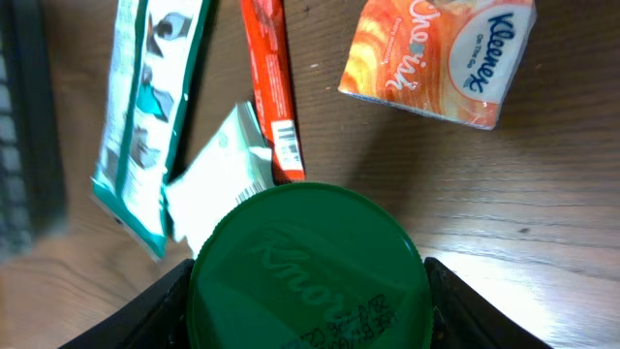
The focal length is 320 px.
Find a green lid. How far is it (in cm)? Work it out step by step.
Pixel: (311, 281)
Opposite edges: (195, 266), (422, 266)
Apparent size = 422 − 195 = 227 px
Physical size ≈ 5.4 cm
Distance = focal length × physical size ÷ apparent size = 320 × 5.4 ÷ 227 = 7.6 cm
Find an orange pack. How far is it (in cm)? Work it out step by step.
Pixel: (436, 53)
Opposite edges: (359, 25), (516, 68)
Apparent size = √((516 − 359)² + (68 − 25)²) = 163 px
Physical size ≈ 6.9 cm
Distance = focal length × physical size ÷ apparent size = 320 × 6.9 ÷ 163 = 13.5 cm
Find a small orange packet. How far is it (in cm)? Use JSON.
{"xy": [269, 37], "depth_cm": 19.9}
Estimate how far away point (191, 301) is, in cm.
7.4
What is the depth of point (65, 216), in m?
0.427
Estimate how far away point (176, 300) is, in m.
0.071
